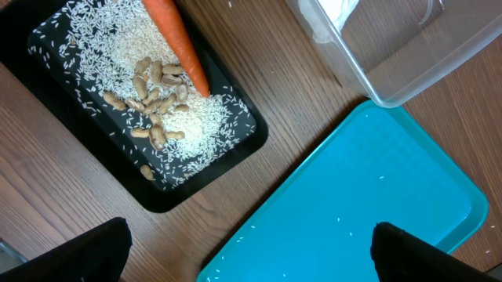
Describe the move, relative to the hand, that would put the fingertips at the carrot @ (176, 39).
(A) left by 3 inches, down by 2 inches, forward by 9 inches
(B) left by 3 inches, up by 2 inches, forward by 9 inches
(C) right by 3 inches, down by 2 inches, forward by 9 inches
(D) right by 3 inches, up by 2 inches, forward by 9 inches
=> B
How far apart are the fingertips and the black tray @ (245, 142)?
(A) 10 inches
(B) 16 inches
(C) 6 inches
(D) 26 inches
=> A
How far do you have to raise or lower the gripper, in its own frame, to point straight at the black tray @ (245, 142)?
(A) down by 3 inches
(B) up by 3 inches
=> A
